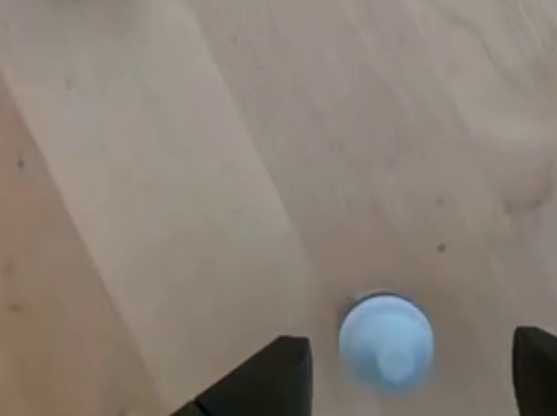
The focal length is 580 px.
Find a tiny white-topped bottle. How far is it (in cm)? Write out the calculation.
Pixel: (368, 346)
Endpoints: (386, 294), (386, 391)
Size in pixels = 391 - 294 = 97 px
True size ~ 1.8 cm
Distance from the camera = focal length * true size / size in pixels = 580 * 1.8 / 97 = 10.8 cm
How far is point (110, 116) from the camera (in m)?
0.134
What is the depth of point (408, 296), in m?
0.134
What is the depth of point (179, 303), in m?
0.134
